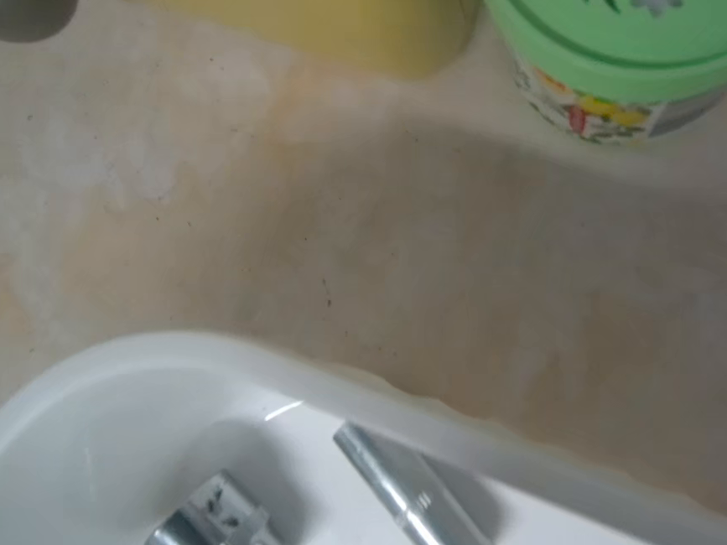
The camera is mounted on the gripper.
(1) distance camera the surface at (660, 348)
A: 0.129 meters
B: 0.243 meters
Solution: A
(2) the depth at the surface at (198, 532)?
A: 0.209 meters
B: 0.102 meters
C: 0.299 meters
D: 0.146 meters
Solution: D
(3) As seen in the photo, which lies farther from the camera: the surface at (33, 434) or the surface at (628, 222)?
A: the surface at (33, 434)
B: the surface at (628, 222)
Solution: B
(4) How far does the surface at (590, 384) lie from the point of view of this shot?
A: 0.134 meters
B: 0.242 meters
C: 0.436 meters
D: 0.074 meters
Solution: A
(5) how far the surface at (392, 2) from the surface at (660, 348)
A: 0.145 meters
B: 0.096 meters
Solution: B
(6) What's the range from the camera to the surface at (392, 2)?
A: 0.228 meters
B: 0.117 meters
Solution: B
